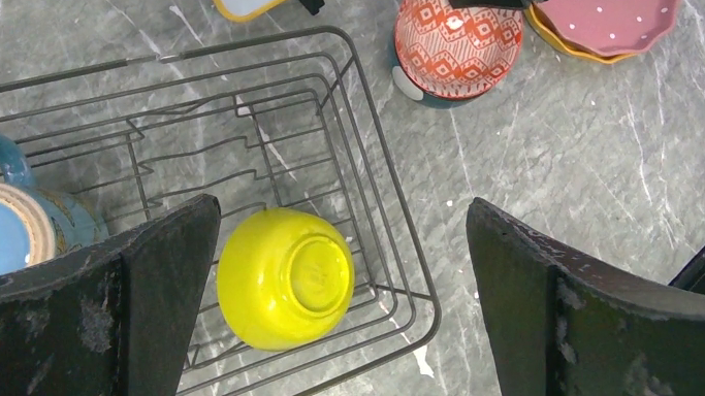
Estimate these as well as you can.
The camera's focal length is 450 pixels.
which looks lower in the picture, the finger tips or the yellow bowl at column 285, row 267 The yellow bowl at column 285, row 267 is lower in the picture.
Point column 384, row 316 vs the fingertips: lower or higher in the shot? Point column 384, row 316 is lower in the shot.
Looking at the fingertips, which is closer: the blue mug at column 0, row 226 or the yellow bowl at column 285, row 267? Looks like the yellow bowl.
